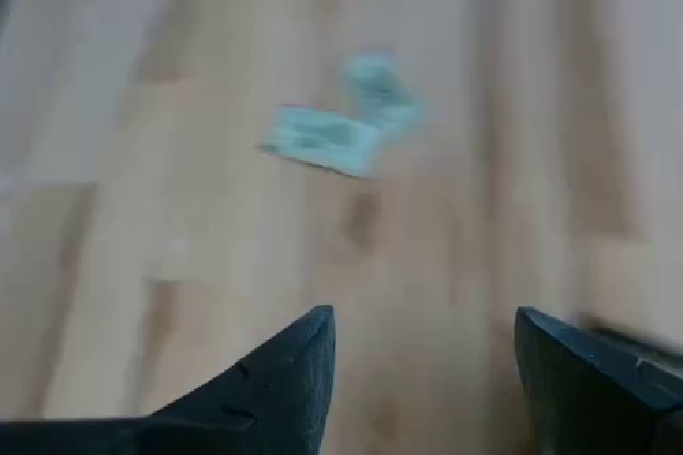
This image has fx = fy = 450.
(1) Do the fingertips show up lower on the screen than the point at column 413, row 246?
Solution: Yes.
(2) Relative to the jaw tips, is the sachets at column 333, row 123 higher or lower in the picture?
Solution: In the picture, the sachets at column 333, row 123 appears higher than the jaw tips.
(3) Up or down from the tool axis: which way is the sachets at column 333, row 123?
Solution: It's up in the gripper's frame.
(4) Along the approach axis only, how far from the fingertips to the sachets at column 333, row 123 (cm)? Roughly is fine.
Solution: Something like 18 centimeters.
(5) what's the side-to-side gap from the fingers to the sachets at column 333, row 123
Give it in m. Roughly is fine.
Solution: Roughly 0.04 meters left for the sachets at column 333, row 123.
